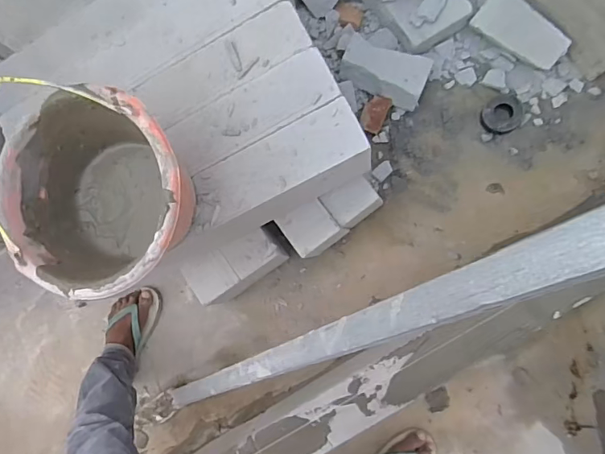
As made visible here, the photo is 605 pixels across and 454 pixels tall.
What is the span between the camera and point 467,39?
1110mm

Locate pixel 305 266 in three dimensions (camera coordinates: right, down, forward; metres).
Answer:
(0.002, 0.094, 1.130)

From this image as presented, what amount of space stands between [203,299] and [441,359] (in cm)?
47.6

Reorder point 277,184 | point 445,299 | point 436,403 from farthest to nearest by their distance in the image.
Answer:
1. point 436,403
2. point 277,184
3. point 445,299

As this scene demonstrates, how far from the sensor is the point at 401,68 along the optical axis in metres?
1.093

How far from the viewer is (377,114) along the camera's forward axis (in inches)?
44.03

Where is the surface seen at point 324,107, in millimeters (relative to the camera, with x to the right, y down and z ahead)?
(32, -192, 764)

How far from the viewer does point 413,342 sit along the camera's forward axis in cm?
90.5

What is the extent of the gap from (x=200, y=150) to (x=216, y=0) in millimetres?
264

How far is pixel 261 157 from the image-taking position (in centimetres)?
77.0

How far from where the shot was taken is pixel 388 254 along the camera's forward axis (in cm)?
112.1

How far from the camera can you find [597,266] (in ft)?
0.966

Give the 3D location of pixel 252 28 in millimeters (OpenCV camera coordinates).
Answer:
(-87, -332, 784)

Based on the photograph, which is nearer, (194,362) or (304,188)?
(304,188)

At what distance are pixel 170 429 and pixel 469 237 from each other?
85.2cm

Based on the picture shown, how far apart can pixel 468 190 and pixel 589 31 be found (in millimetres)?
379

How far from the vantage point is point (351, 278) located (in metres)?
1.123

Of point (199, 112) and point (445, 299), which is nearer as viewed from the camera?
point (445, 299)

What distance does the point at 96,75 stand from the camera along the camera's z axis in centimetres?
80.6

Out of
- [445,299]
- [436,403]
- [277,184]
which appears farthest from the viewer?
[436,403]

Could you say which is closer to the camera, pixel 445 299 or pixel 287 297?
pixel 445 299

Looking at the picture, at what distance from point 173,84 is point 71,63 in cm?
20.3

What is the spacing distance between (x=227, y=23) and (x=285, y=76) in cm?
14.2
